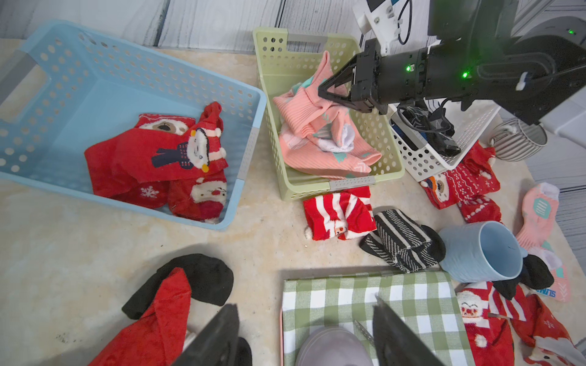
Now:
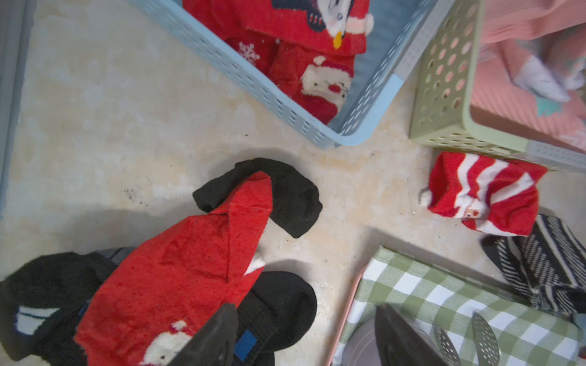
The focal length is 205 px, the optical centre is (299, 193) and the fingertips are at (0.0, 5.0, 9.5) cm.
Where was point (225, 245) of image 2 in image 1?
[158, 337]
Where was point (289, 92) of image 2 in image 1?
[183, 207]
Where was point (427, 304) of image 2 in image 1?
[341, 307]
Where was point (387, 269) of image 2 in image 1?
[297, 295]
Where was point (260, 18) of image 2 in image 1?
[148, 174]
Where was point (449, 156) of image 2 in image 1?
[307, 202]
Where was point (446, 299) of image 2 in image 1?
[352, 296]
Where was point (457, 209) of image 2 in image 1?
[328, 232]
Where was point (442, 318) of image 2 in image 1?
[357, 313]
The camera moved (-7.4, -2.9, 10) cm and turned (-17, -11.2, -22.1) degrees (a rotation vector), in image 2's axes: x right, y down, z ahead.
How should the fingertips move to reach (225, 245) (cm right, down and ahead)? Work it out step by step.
Match in image 1: (158, 337)
Lens distortion: small, but non-square pixels can throw off triangulation
Depth ≈ 18.5 cm
Right of the camera ≈ -6.7 cm
Down from the camera ≈ 4.4 cm
Offset = (right, down, depth) - fingertips = (-6.7, 4.4, 18.5) - (0.0, 5.0, 9.5) = (-6.7, -0.6, 9.0) cm
Is that point where the fingertips would close? no
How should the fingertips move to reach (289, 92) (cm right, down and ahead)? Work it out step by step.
Match in image 1: (183, 207)
Lens distortion: small
Without the rotation = (183, 207) rotated by (17, 11.2, 22.1) degrees = (241, 112)
Shift in x = 241 - 289 = -48 px
Pixels from centre = 241 - 299 = -58 px
Depth = (focal length * move right - pixels from centre * move ahead) / shift = (205 * (-7.4) - (-58) * 10) / (-48) = (-1517 - (-580)) / (-48) = -937 / (-48) = 19.5 cm
Right of the camera ≈ -1.0 cm
Down from the camera ≈ -9.0 cm
Offset = (right, down, depth) - fingertips = (-1.0, -9.0, 19.5) - (0.0, 5.0, 9.5) = (-1.0, -14.0, 10.0) cm
Is that point where the fingertips would close? no
